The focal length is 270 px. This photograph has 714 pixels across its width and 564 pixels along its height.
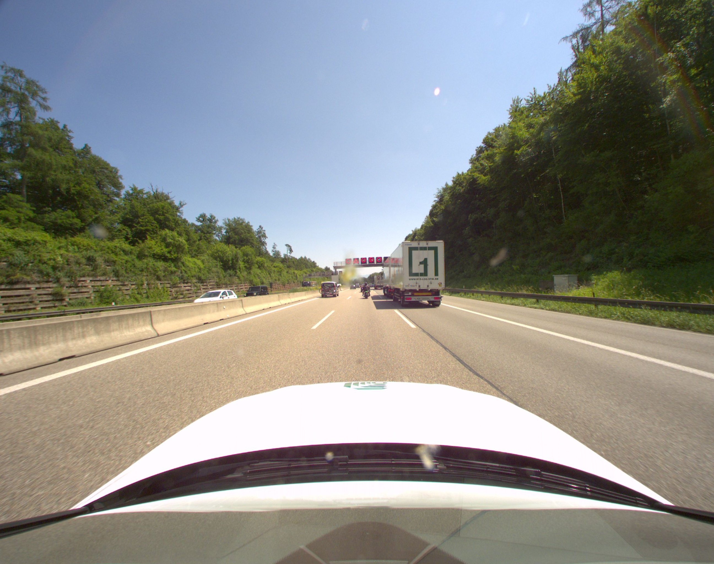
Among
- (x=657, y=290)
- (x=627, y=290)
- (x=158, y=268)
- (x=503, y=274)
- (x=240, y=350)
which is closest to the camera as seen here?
(x=240, y=350)

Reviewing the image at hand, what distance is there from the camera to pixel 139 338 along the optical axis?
750 cm

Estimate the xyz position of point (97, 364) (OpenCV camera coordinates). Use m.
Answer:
(-5.16, 1.62, 5.22)

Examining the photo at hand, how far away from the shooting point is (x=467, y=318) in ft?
35.7

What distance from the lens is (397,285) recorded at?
18.9m

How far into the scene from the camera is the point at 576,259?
2157cm

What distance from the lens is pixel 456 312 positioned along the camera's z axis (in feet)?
43.1

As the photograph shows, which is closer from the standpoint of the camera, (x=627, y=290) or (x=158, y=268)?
(x=627, y=290)

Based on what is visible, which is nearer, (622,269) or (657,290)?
(657,290)

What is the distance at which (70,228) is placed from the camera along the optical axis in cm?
4532

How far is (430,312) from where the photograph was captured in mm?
12886

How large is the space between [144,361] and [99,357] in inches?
52.2

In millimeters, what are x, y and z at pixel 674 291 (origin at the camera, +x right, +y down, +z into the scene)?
(12697, 450, 10864)

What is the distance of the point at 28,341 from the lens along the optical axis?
518 centimetres

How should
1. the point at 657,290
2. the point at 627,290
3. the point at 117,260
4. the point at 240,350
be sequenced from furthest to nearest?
the point at 117,260 > the point at 627,290 > the point at 657,290 > the point at 240,350

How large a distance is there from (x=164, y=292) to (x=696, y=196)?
53258 millimetres

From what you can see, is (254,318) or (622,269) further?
(622,269)

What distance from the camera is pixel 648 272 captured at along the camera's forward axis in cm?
1281

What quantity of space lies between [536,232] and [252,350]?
36.6 metres

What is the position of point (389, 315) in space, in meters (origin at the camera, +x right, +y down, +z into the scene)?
(1.25, 1.58, 12.27)

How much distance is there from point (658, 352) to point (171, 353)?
10.2 m

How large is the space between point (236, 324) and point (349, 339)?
210 inches

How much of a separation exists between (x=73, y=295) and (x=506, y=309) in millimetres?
38784
